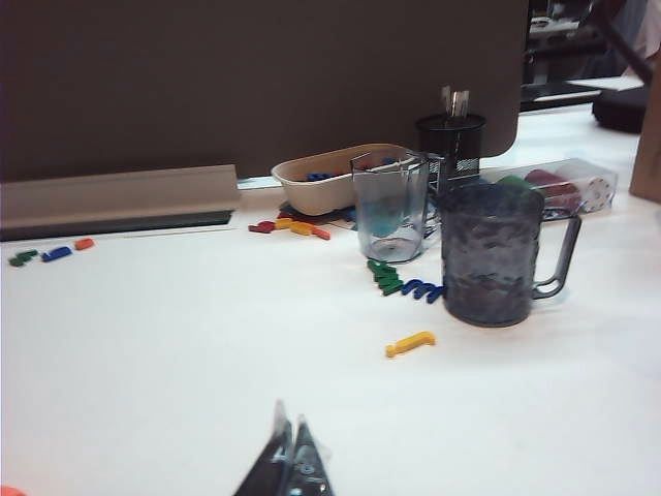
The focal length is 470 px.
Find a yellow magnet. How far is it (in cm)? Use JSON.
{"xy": [410, 344], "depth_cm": 36.4}
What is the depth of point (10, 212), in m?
0.71
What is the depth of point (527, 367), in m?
0.34
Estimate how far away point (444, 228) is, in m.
0.38
